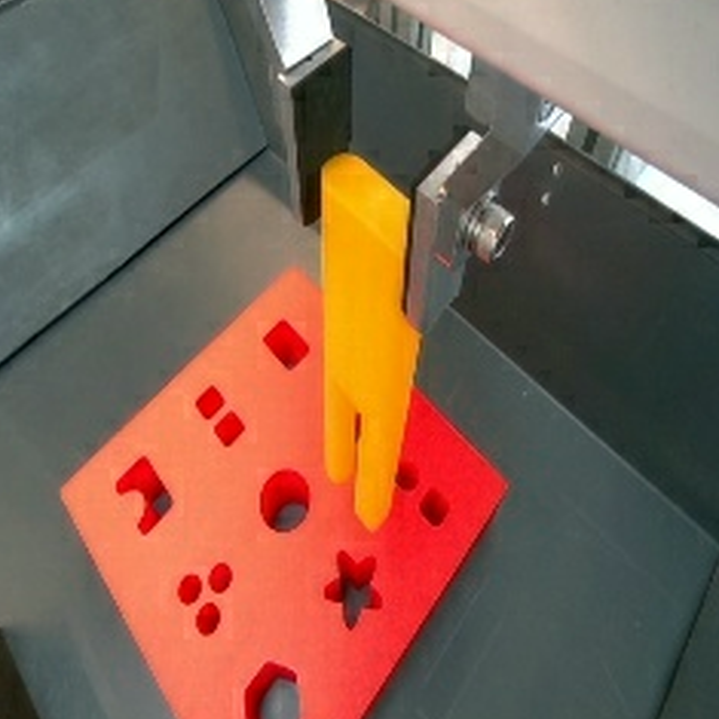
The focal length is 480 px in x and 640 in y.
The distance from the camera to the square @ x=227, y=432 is 15 inches.
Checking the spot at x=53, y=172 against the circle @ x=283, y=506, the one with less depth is the circle @ x=283, y=506.
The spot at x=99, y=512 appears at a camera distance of 13 inches.
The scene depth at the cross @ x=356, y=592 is 14 inches.
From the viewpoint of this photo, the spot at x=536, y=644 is 14 inches away.
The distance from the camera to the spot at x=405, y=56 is 15 inches.
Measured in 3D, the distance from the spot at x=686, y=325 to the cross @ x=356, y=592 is 10 inches.
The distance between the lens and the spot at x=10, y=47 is 17 inches.
